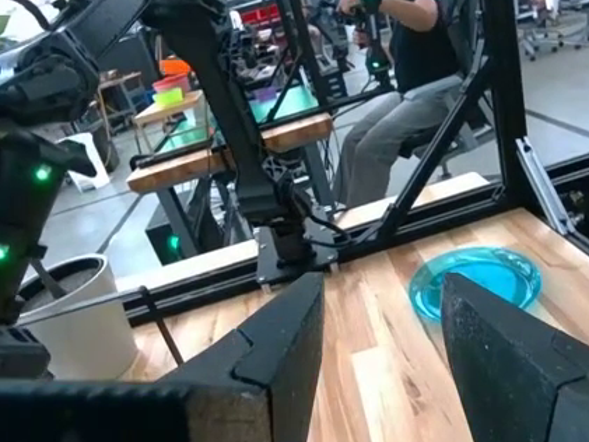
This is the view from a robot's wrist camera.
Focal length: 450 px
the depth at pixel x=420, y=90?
200.7 cm
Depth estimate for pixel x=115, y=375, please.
61.8 cm
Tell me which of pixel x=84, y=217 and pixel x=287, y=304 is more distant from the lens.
pixel x=84, y=217
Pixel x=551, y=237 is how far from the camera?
57.5 cm
